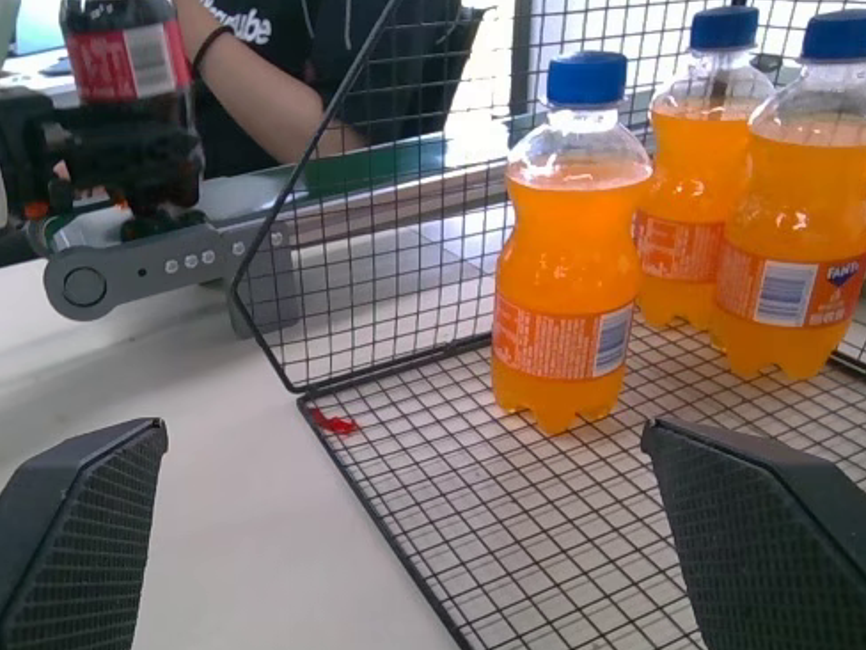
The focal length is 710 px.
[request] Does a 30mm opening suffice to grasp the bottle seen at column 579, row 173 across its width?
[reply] no
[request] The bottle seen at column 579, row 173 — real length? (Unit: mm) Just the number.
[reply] 161
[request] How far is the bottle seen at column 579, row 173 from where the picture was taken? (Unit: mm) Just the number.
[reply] 275
